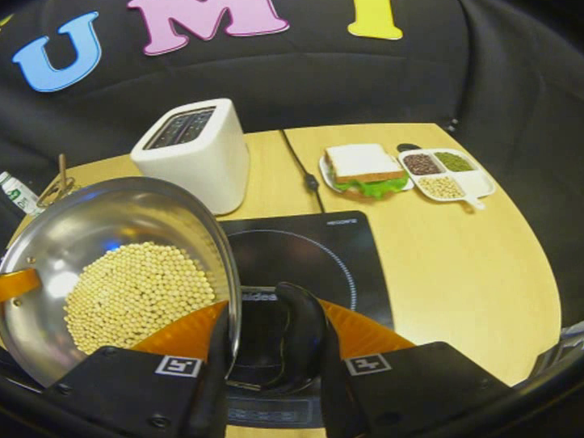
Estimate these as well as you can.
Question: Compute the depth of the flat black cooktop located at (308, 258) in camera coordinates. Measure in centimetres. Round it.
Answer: 26 centimetres or so.

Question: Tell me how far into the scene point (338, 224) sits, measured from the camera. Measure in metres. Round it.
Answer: Roughly 0.29 metres from the viewpoint.

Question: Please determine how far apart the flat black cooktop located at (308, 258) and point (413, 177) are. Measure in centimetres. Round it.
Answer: They're about 26 centimetres apart.

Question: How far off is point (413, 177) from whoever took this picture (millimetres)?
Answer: Point (413, 177) sits about 374 millimetres away.

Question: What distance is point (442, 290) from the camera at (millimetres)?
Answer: I'd estimate 242 millimetres.

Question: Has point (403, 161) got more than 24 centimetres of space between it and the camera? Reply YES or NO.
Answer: YES

